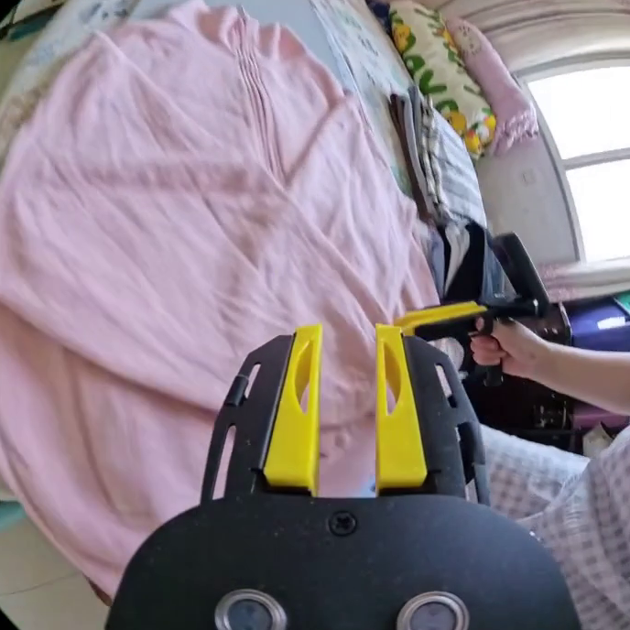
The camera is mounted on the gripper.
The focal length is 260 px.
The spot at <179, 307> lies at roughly 17.4 cm from the camera.
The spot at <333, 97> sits 33.4 cm from the camera.
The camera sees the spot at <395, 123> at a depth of 51.3 cm.
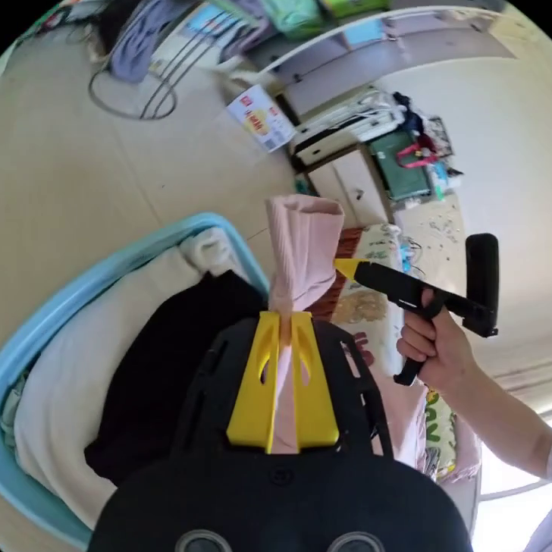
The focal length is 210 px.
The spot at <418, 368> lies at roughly 17.9 cm from the camera.
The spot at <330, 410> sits 6.2 cm from the camera.
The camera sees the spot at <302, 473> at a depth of 3.9 cm.
